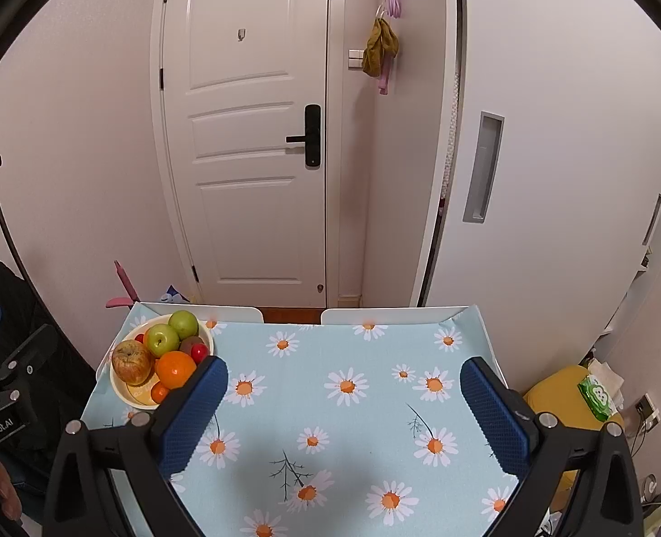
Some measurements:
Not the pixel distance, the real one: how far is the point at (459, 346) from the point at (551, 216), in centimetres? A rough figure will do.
34 cm.
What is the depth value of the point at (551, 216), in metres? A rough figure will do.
0.44 m.
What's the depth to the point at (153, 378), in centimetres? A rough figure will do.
36 cm.
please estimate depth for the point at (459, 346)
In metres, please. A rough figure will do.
0.43 m.
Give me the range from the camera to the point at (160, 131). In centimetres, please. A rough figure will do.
101 cm.
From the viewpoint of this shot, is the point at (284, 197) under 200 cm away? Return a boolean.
True
